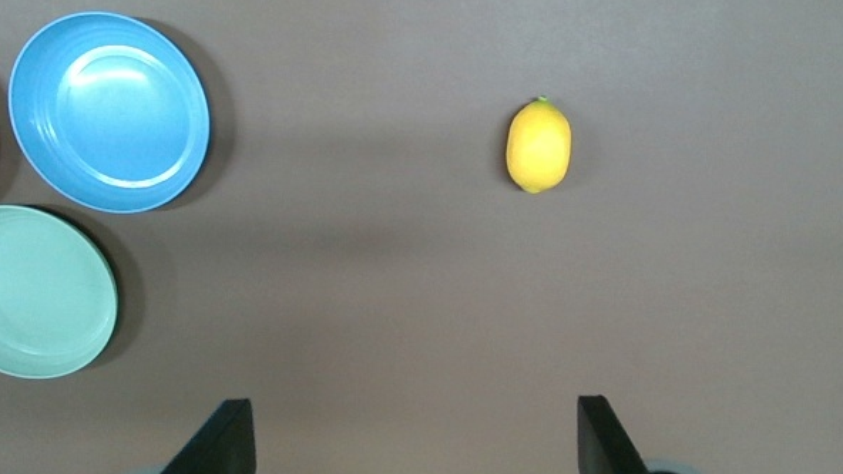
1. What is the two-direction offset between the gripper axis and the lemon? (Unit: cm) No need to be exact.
9 cm to the right, then 9 cm up
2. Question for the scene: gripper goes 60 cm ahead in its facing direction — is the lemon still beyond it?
no
